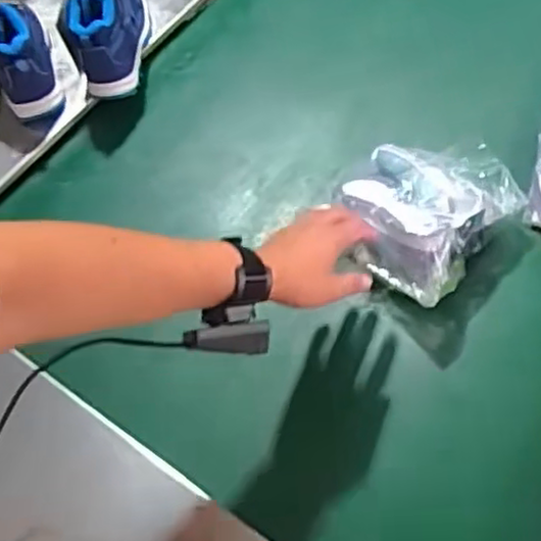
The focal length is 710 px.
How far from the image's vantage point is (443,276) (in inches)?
29.85

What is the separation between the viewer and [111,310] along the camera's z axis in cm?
53.5

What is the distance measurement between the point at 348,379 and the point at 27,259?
430 millimetres

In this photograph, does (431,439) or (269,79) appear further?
(269,79)

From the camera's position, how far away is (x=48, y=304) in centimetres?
49.5

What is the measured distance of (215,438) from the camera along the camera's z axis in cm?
79.1

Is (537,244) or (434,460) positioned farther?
(537,244)

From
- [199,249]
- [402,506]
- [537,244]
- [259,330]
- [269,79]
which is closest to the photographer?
[199,249]

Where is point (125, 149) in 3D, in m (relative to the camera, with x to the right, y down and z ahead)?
(-0.207, -0.173, 1.011)

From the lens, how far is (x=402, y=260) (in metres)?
0.778

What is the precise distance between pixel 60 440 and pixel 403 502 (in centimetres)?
35.7

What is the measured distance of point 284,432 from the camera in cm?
79.2

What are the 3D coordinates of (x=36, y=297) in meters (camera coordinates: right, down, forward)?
(-0.155, 0.017, 0.486)

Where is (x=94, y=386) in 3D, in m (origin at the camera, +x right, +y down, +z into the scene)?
(-0.190, 0.124, 0.802)

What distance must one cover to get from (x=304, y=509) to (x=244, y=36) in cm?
70.3

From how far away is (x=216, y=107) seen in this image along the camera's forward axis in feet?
3.419

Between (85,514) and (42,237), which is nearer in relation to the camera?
(42,237)

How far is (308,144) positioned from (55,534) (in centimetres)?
56.6

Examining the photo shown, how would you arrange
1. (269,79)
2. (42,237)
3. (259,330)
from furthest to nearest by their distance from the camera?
(269,79) → (259,330) → (42,237)

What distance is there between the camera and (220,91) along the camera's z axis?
1053mm

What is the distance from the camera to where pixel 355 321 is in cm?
83.4

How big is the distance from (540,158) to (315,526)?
51.0 centimetres

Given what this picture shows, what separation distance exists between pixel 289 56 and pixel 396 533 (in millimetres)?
687
